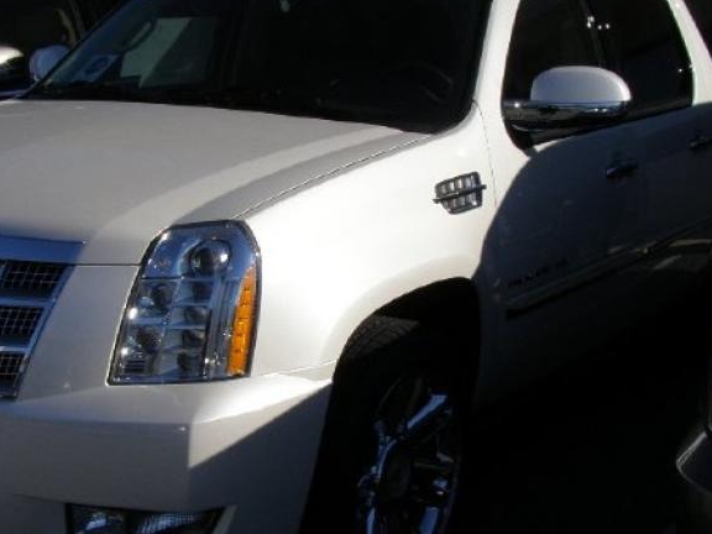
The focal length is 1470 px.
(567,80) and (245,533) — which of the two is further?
(567,80)

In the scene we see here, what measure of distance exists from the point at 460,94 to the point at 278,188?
1036 mm

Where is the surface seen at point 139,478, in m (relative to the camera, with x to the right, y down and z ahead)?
(-0.48, 0.47, 3.24)

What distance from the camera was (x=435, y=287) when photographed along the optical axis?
4073 millimetres

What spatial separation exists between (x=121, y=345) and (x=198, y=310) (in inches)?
7.6

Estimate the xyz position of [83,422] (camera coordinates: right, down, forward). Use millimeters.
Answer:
(-606, 346, 3236)

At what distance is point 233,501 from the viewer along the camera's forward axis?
3326 mm

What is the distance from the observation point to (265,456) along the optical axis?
3.36 meters

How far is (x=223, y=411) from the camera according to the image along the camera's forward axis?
3.27 meters

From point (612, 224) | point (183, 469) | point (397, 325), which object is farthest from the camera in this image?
point (612, 224)

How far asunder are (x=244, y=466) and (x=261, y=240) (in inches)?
20.6

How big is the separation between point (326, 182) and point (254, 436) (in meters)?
0.72

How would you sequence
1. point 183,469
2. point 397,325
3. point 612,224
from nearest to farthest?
1. point 183,469
2. point 397,325
3. point 612,224

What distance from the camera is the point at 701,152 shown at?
572cm

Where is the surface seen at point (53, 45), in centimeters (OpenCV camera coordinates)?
(-140, -103, 676)

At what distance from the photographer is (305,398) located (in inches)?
135

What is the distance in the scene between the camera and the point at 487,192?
4.28m

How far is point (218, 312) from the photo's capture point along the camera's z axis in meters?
3.34

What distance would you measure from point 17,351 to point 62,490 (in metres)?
0.34

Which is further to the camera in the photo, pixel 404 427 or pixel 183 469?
pixel 404 427

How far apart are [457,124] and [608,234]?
930mm

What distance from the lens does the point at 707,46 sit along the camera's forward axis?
605 centimetres

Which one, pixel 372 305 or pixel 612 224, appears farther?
pixel 612 224
